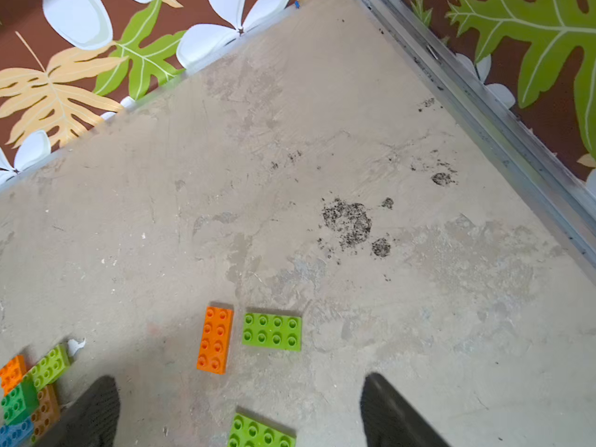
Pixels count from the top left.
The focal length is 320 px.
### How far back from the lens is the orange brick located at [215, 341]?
About 0.347 metres.

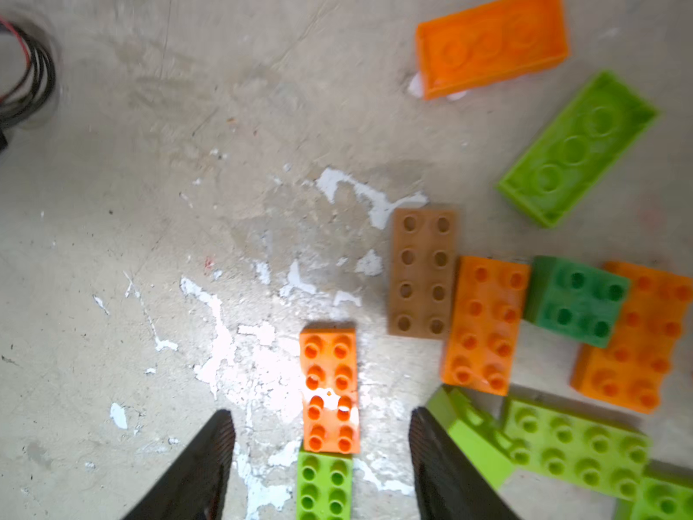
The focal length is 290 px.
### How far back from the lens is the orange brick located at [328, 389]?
About 0.164 metres.

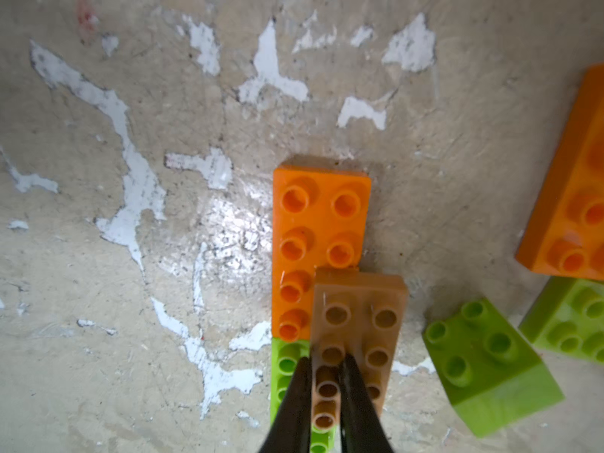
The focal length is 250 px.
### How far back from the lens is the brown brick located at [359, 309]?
About 0.085 metres.

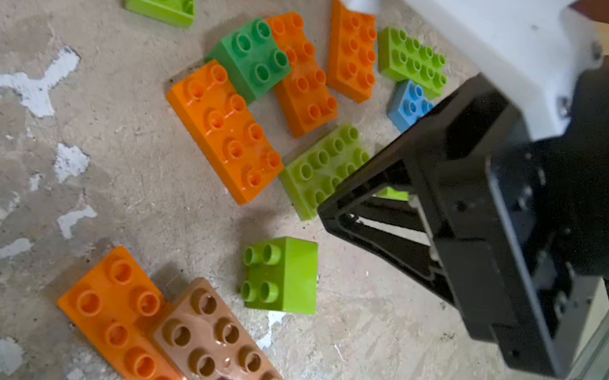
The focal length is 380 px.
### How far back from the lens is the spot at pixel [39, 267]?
About 0.130 metres.

